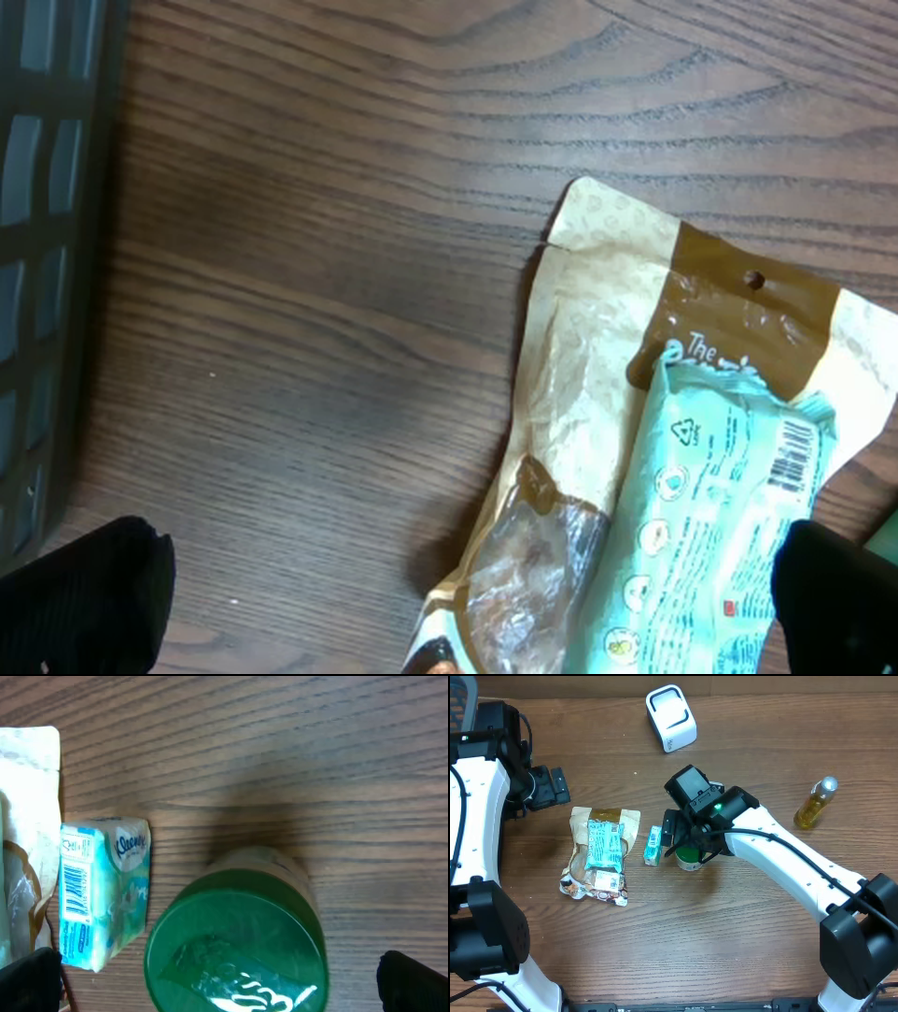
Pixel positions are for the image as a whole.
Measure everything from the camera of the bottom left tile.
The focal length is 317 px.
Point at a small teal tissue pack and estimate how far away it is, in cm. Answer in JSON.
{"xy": [103, 890], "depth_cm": 15.1}
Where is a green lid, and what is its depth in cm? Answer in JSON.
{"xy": [235, 949], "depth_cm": 10.6}
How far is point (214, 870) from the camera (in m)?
0.13
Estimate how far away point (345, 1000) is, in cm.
18.9
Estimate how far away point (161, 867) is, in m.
0.20
